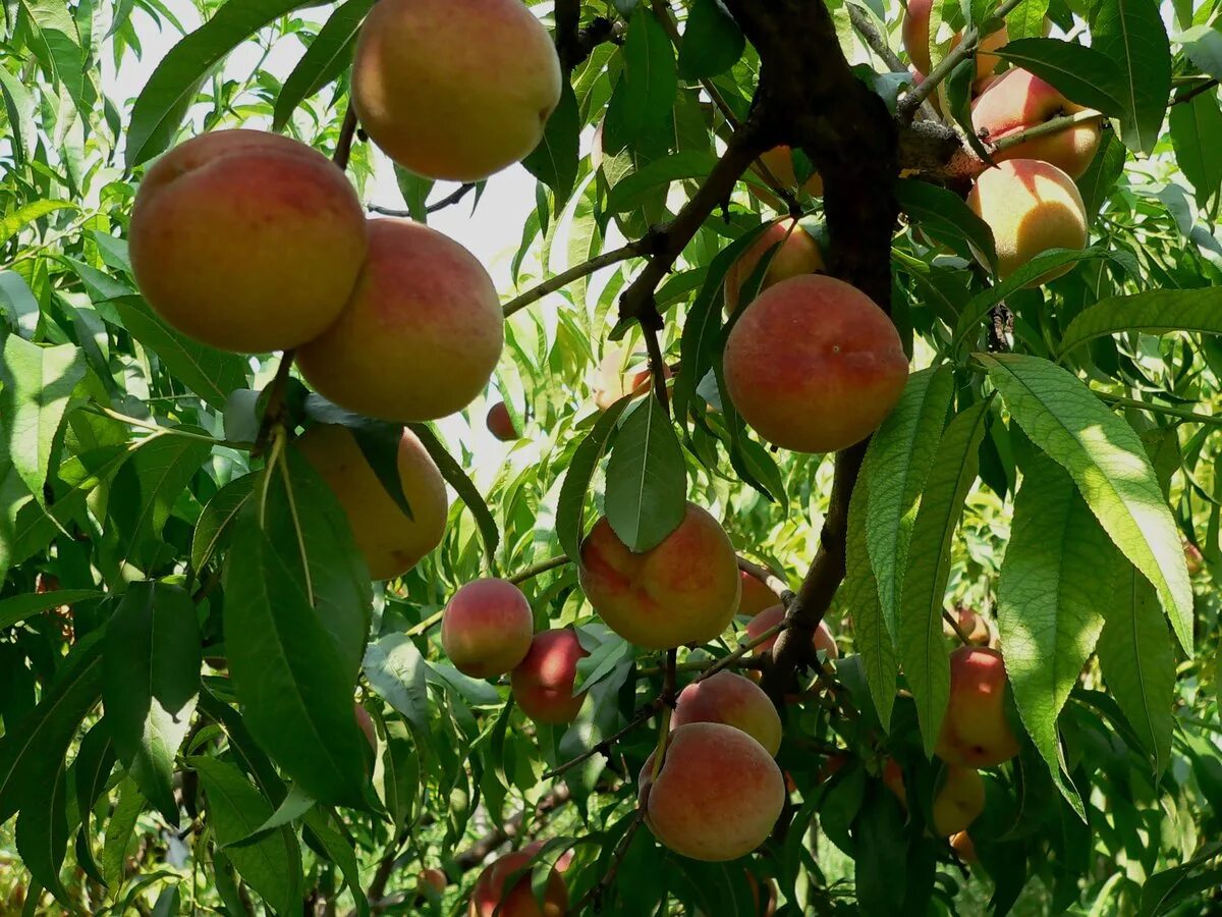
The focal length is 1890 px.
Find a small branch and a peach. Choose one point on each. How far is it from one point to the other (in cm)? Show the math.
Small branch: at (578, 273), depth: about 71.6 cm
Peach: at (245, 239), depth: about 57.3 cm
Gap across the image: about 9.9 cm
Depth gap = 71.6 - 57.3 = 14.3 cm
Distance = sqrt(gap across the image^2 + depth gap^2) = sqrt(9.9^2 + 14.3^2) = 17.4 cm
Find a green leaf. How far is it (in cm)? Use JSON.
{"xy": [1051, 603], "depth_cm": 59.4}
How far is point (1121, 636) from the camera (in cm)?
64.5
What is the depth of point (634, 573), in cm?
81.6
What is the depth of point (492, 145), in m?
0.621
